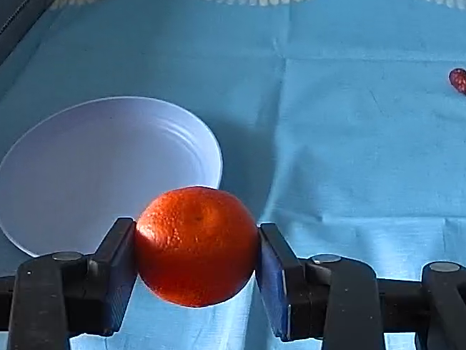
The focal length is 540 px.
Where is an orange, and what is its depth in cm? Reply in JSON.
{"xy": [197, 246], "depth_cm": 12.5}
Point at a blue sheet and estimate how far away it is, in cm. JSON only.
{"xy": [417, 202], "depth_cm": 40.0}
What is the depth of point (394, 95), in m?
0.502
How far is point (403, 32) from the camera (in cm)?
57.7
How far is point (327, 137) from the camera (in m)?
0.471
